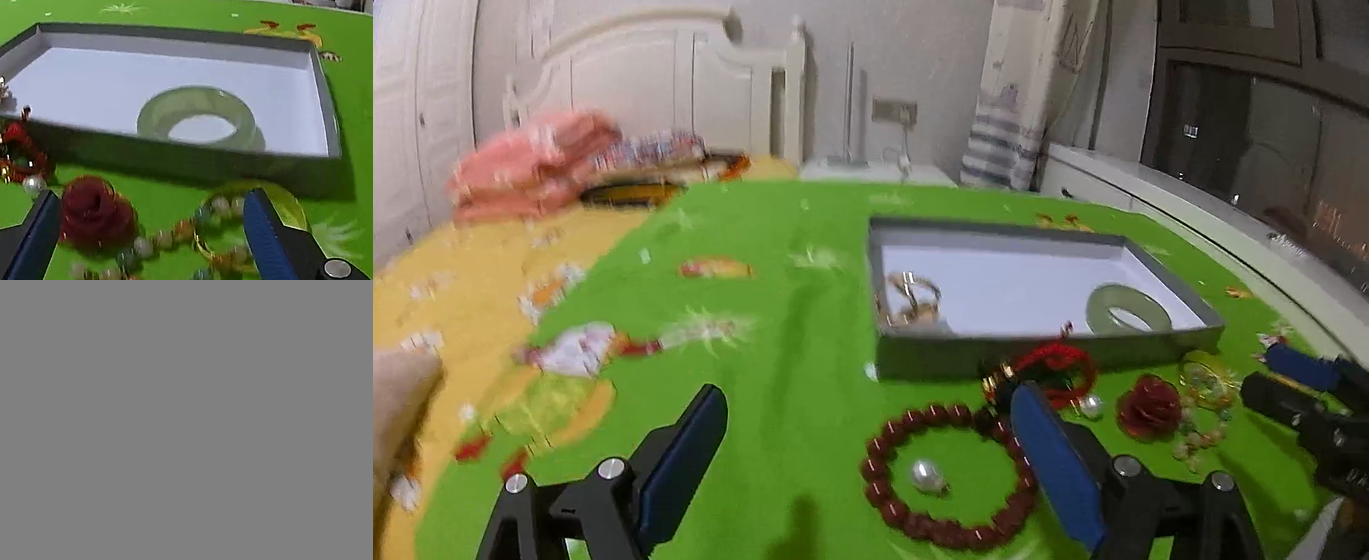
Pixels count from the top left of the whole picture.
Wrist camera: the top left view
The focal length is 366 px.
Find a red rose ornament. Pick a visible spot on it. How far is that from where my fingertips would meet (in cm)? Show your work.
Where the fingertips would meet: pixel (155, 208), depth ≈ 12.9 cm
Red rose ornament: pixel (97, 217), depth ≈ 17.3 cm
Ahead = object depth − fingertip depth = 17.3 − 12.9 = 4.4 cm
Right of the fingertips ≈ -2.8 cm
Down from the fingertips ≈ 1.8 cm
Distance = √(ahead² + right² + down²) = √(4.4² + (-2.8)² + 1.8²) = 5.5 cm
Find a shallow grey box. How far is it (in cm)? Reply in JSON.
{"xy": [323, 96], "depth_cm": 24.4}
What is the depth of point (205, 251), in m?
0.167
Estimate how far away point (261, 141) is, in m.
0.242
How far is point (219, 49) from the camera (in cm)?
34.5
